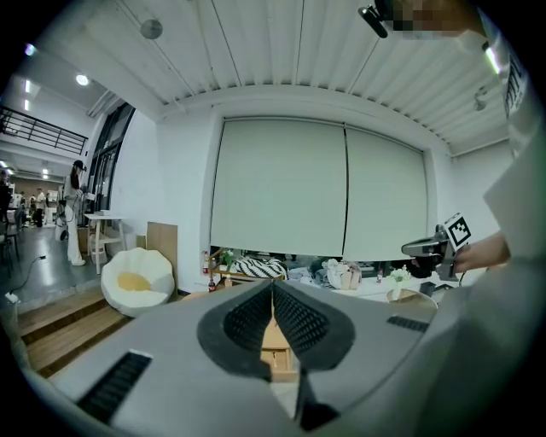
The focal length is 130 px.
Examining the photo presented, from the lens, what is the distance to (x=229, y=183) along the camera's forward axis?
5.242 ft

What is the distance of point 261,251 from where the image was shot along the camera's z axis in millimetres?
1588

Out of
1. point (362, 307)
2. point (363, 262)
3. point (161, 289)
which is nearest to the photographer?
point (362, 307)

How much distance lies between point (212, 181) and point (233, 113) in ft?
3.472

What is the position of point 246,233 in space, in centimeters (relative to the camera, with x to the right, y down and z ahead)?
(-32.5, 18.6, 159.0)

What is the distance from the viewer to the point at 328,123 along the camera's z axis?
1502 mm

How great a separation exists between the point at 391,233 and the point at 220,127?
2.916 metres

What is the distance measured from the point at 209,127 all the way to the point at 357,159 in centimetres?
204.4

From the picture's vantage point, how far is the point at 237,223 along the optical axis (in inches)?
62.80

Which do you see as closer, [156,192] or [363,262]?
[156,192]

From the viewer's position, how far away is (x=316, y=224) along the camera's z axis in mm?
1548

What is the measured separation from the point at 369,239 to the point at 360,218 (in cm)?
32.8

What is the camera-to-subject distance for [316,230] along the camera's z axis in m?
1.549

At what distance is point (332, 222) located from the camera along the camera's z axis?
5.056 feet

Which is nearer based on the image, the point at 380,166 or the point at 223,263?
the point at 223,263

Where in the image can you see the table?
[277,341]

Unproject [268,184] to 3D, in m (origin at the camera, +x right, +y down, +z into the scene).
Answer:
(-0.057, -0.421, 1.568)

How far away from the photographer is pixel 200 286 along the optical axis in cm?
143.6
